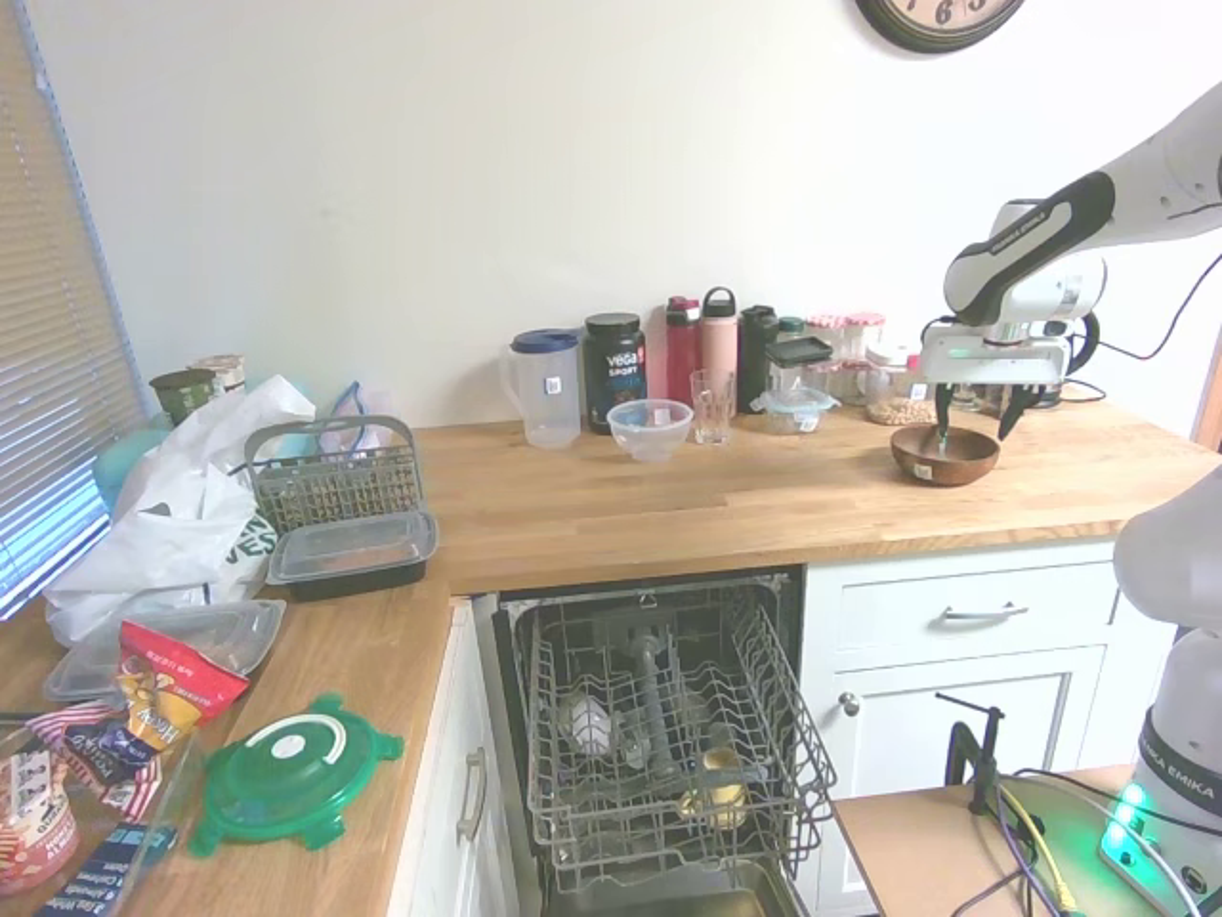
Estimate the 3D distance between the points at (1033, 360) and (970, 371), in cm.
8.2
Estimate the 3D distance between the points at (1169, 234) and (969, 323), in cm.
22.9
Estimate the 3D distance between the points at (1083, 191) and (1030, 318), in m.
0.196
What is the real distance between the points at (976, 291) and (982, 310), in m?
0.024
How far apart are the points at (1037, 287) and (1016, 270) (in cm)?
7.3
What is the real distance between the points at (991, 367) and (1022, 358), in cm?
4.1
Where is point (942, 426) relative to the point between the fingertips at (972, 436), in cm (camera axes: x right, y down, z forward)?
-5.3, -1.4, -1.6
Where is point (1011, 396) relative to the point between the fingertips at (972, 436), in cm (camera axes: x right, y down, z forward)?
3.7, -5.7, -3.8
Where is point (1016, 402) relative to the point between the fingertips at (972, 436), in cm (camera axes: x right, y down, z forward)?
4.1, -4.8, -4.7
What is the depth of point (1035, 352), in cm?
103.8
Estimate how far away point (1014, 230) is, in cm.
81.5
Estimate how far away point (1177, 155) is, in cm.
66.0
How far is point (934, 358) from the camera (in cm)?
105.2
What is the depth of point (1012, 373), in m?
1.054
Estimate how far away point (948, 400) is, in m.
1.091
